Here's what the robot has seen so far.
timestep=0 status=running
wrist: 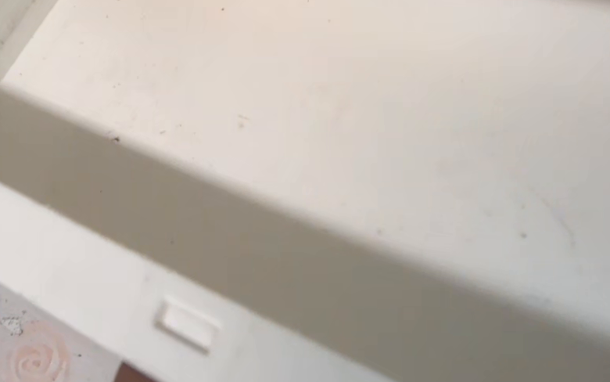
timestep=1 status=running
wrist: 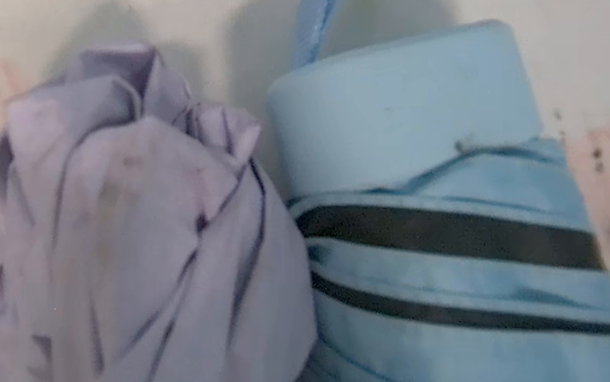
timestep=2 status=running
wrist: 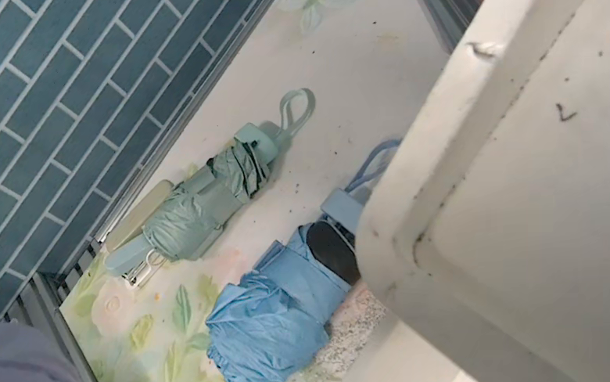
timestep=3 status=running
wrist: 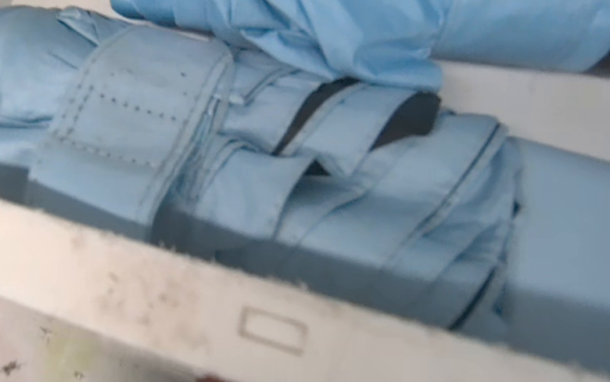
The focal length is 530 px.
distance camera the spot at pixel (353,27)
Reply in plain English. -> It's roughly 5.0 in from the lens.
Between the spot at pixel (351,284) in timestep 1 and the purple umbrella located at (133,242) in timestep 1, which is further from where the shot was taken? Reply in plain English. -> The spot at pixel (351,284) in timestep 1 is further.
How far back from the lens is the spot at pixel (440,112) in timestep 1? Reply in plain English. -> I'd say 4.2 in.
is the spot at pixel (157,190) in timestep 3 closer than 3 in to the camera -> No.
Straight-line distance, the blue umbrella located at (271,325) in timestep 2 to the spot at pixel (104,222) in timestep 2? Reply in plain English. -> About 14.3 in.
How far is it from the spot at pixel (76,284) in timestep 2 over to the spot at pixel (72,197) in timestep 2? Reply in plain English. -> It's about 4.6 in.
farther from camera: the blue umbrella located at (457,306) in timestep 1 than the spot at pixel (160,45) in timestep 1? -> No.
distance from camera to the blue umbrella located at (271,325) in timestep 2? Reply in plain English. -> About 17.6 in from the camera.
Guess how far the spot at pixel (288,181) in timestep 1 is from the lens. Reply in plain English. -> I'd say 4.4 in.
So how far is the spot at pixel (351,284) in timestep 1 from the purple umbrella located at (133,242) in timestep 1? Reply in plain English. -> Roughly 1.8 in.
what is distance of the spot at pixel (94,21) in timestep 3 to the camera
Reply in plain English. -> About 4.7 in from the camera.
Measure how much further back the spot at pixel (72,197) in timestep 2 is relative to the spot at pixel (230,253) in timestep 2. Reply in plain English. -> Estimated 5.1 in.
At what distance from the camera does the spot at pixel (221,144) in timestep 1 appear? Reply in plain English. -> Depth: 3.6 in.
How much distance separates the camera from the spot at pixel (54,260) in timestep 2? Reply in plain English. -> The depth is 27.8 in.
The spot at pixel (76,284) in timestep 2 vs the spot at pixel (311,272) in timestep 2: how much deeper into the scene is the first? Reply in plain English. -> Looks like 6.9 in.
